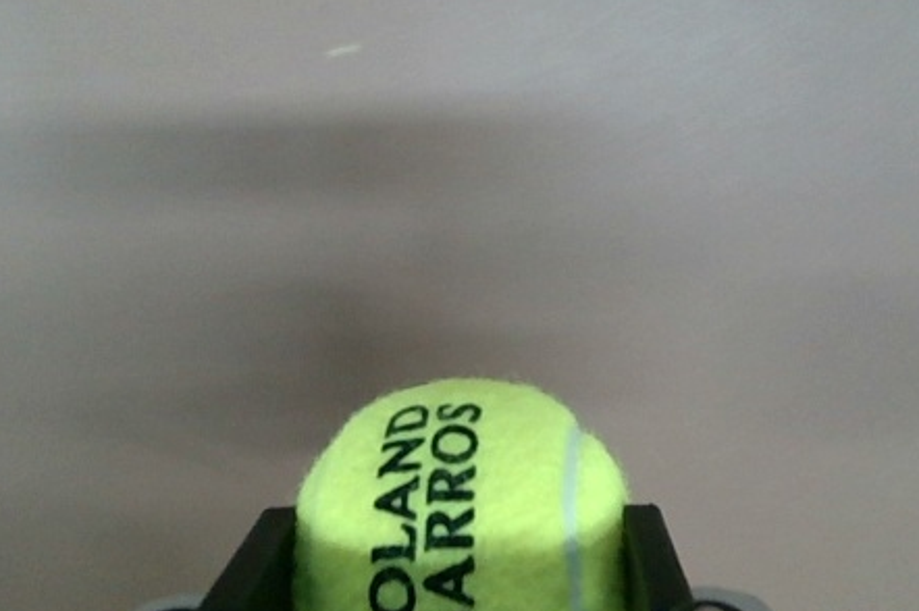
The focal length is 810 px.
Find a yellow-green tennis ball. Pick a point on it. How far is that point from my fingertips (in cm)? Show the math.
Where the fingertips would meet: pixel (461, 539), depth: about 16.4 cm
Yellow-green tennis ball: pixel (462, 560), depth: about 12.3 cm
Ahead = object depth - fingertip depth = 12.3 - 16.4 = -4.1 cm
Right of the fingertips: about 0.3 cm
Down from the fingertips: about -1.1 cm
Distance = sqrt(ahead^2 + right^2 + down^2) = sqrt((-4.1)^2 + 0.3^2 + (-1.1)^2) = 4.3 cm
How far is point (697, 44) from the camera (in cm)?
29.8
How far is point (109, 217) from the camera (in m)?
0.31
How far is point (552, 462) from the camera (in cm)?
13.6
